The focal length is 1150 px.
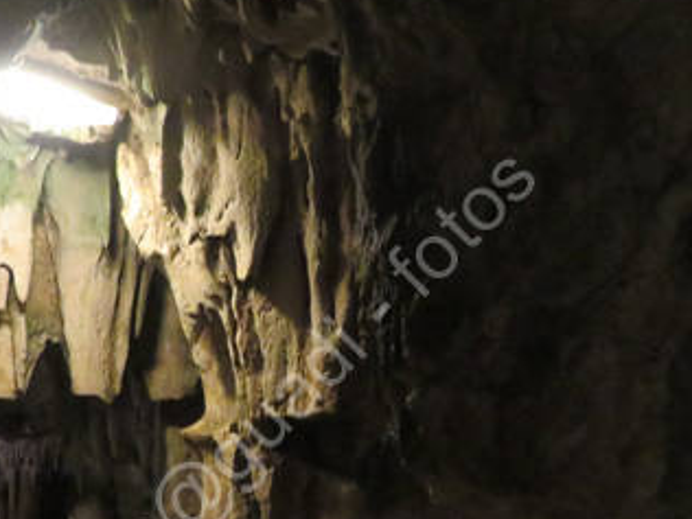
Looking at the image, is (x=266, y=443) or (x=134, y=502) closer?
(x=266, y=443)

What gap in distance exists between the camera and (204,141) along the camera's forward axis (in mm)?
5186

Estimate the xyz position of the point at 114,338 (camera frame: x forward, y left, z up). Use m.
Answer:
(5.98, 1.21, -0.42)

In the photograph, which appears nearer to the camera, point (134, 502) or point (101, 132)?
point (101, 132)

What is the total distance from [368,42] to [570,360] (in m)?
1.13

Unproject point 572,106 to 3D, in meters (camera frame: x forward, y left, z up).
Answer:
(3.20, -0.61, 0.41)

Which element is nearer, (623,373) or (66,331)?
(623,373)

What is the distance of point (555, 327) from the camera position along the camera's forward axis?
3435mm

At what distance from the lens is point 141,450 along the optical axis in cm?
684

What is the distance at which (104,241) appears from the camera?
595 centimetres

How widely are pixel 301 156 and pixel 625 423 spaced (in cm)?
201

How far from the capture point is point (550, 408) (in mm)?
3485

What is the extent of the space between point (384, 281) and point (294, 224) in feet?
5.38

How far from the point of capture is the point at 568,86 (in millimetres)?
3184

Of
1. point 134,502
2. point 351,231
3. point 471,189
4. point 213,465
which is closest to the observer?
point 471,189

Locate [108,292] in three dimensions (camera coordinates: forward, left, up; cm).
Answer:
(597, 124, -17)

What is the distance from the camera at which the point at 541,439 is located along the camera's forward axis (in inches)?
138

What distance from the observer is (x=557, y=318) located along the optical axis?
343cm

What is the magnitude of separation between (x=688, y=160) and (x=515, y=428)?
0.92 metres

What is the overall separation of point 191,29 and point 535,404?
7.68 ft

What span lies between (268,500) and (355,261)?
64.5 inches

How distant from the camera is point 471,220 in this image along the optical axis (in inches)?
130

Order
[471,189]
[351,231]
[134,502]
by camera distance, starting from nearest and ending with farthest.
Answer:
[471,189], [351,231], [134,502]
